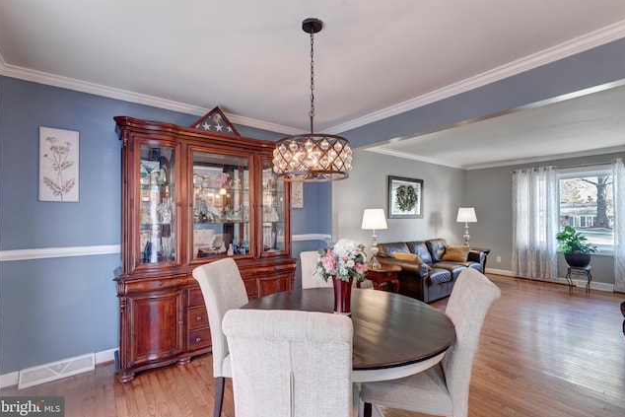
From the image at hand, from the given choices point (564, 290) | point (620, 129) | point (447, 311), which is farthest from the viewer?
point (564, 290)

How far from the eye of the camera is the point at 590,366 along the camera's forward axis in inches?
101

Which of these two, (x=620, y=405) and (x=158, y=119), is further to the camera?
(x=158, y=119)

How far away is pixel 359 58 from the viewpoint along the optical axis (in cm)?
215

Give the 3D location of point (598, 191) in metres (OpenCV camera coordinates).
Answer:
(5.26, -0.31, 5.41)

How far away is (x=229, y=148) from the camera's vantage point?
9.64ft

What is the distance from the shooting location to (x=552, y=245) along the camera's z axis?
5.72 meters

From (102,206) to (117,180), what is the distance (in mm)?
264

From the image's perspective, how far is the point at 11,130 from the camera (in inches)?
89.9

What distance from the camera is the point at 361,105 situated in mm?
3070

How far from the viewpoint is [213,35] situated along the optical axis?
1875mm

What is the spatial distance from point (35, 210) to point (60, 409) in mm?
1496

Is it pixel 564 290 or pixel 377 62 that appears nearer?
pixel 377 62

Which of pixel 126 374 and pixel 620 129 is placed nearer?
pixel 126 374

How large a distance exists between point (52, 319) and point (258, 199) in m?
2.00

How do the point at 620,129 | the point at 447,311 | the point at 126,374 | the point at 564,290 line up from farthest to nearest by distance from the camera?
the point at 564,290, the point at 620,129, the point at 126,374, the point at 447,311

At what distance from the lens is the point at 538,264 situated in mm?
5868

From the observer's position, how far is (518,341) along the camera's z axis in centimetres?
308

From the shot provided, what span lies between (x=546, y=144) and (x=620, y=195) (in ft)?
5.26

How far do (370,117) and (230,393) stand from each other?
298cm

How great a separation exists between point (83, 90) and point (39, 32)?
2.52ft

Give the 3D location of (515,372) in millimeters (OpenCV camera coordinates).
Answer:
(1703, 1376, 2475)

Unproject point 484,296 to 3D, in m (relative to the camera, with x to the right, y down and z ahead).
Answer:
(0.84, 0.43, 1.43)
